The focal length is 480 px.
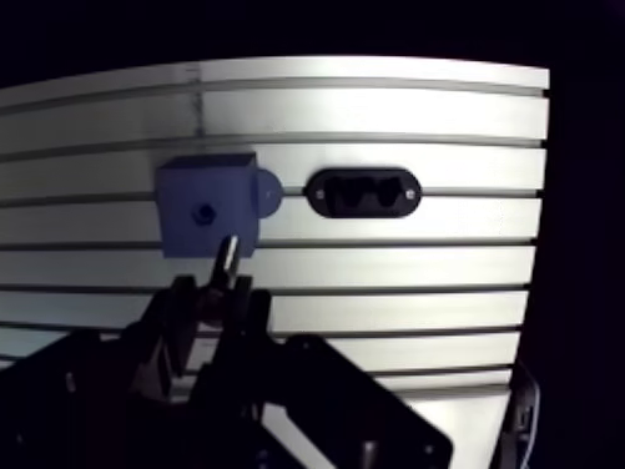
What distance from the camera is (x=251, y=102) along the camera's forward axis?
16.18 inches

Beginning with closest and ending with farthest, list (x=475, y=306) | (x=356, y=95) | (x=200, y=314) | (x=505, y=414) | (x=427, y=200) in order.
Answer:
(x=200, y=314), (x=356, y=95), (x=427, y=200), (x=475, y=306), (x=505, y=414)

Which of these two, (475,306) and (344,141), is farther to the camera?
(475,306)

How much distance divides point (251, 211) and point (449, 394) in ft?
1.02

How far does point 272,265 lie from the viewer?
1.512 ft

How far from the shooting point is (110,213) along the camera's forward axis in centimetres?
44.2

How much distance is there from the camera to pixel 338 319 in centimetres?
47.8

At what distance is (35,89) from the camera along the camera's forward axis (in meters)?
0.40

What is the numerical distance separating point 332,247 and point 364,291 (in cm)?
5.8

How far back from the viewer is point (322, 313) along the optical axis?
476 mm

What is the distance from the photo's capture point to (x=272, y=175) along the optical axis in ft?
1.40

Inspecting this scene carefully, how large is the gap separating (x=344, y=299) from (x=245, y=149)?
0.18m

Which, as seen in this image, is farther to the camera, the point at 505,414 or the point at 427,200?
the point at 505,414

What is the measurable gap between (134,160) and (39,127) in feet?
0.36

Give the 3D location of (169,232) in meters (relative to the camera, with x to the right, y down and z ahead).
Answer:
(-0.115, -0.002, 0.374)

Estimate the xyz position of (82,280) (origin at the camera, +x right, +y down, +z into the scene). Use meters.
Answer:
(-0.243, 0.047, 0.464)

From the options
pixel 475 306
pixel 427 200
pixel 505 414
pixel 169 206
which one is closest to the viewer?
pixel 169 206

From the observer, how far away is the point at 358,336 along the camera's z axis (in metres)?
0.49

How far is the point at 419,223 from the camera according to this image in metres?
0.45

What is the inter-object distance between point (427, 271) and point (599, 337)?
1.55m

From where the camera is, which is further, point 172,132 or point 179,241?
point 172,132

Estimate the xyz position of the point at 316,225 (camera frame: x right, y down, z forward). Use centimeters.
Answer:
(0.3, -0.9, 44.7)

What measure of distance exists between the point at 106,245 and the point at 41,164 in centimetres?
10.9
